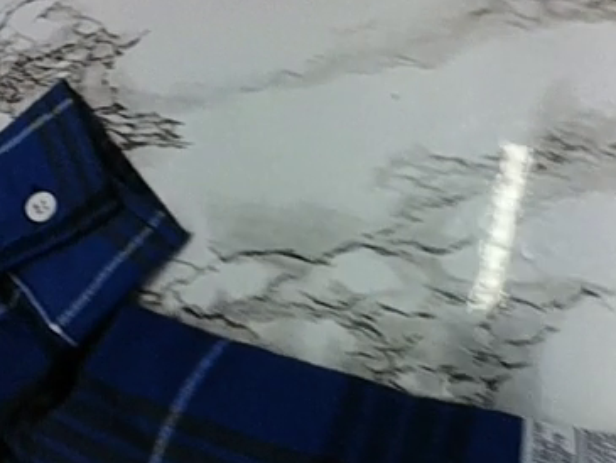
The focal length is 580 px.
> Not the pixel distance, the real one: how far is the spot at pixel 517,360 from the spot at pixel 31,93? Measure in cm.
23.0
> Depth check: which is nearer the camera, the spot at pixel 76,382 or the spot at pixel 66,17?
spot at pixel 76,382
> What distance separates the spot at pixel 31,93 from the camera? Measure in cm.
24.3
